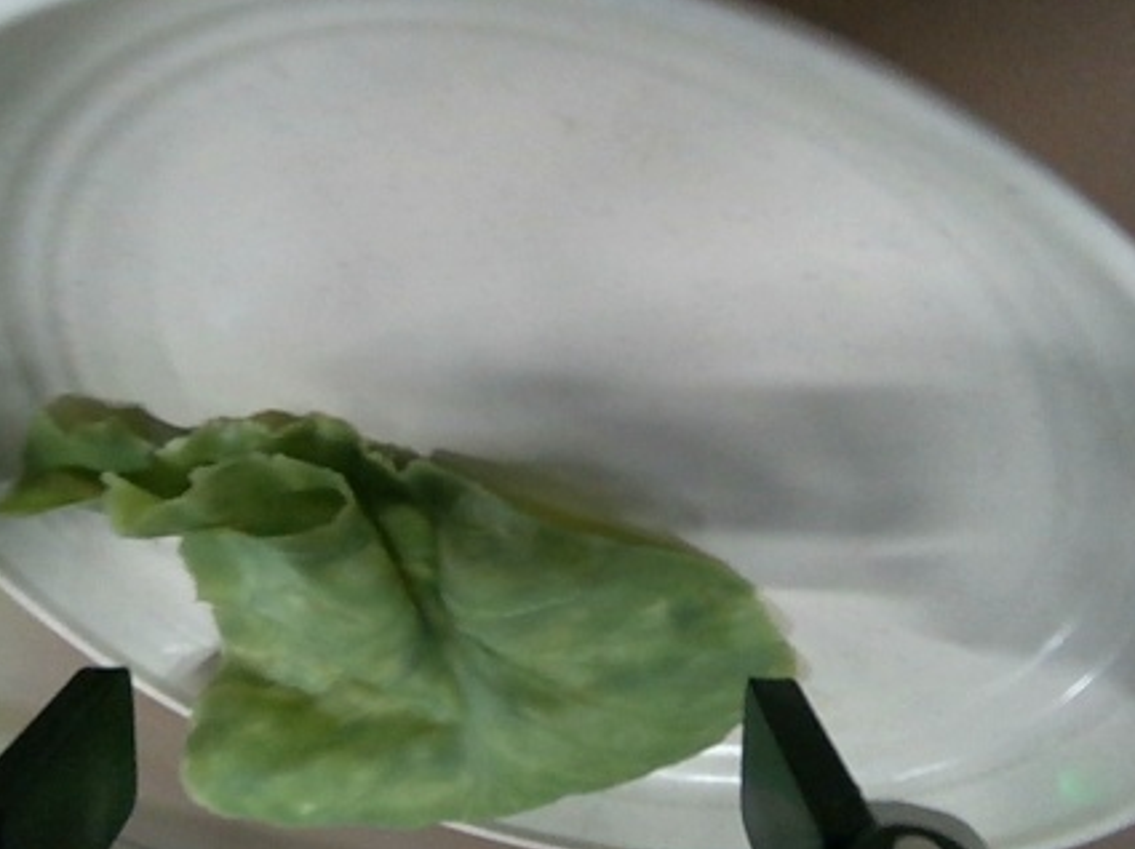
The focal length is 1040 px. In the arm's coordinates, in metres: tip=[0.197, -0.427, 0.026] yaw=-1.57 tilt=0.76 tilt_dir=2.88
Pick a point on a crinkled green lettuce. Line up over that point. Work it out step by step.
Crinkled green lettuce: at (417, 618)
Spot straight below the gripper: (467, 629)
Offset right in the image: about -0.009 m
Offset up in the image: about 0.000 m
Image right, in the arm's axes = (cos(yaw), sin(yaw)) = (cos(-1.57), sin(-1.57)) = (0.001, -1.000)
Image up, in the arm's axes = (-sin(yaw), cos(yaw)) = (1.000, 0.001)
Move = offset right * image right + offset up * image up = -0.009 * (0.001, -1.000) + 0.000 * (1.000, 0.001) = (0.000, 0.009) m
New position = tip + move = (0.197, -0.427) + (0.000, 0.009) = (0.197, -0.418) m
Distance to move = sqrt(0.000^2 + 0.009^2) = 0.009 m
Lined up before the move (within 0.02 m)? 0.009 < 0.02, so yes
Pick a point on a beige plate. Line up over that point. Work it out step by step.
Beige plate: at (845, 297)
Spot straight below the gripper: (467, 629)
Offset right in the image: about 0.045 m
Offset up in the image: about 0.078 m
Image right, in the arm's axes = (cos(yaw), sin(yaw)) = (cos(-1.57), sin(-1.57)) = (0.001, -1.000)
Image up, in the arm's axes = (-sin(yaw), cos(yaw)) = (1.000, 0.001)
Move = offset right * image right + offset up * image up = 0.045 * (0.001, -1.000) + 0.078 * (1.000, 0.001) = (0.078, -0.045) m
New position = tip + move = (0.197, -0.427) + (0.078, -0.045) = (0.275, -0.472) m
Distance to move = sqrt(0.078^2 + (-0.045)^2) = 0.090 m
Lined up before the move (within 0.02 m)? 0.090 >= 0.02, so no
